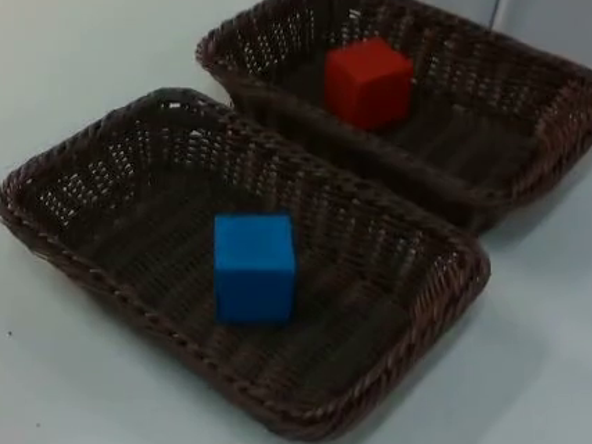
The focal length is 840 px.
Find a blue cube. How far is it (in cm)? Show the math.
Location: (254, 258)
Edge pixels: (255, 215), (255, 322)
Size in pixels = 322 - 215 = 107 px
Actual size ≈ 6.9 cm
Depth = focal length · actual size / size in pixels = 840 · 6.9 / 107 = 54.2 cm
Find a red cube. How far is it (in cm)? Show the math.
Location: (368, 78)
Edge pixels: (325, 83), (411, 83)
Size in pixels = 411 - 325 = 86 px
Actual size ≈ 6.6 cm
Depth = focal length · actual size / size in pixels = 840 · 6.6 / 86 = 64.5 cm
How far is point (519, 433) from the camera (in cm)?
50.4
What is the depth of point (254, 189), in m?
0.622
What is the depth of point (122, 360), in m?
0.546
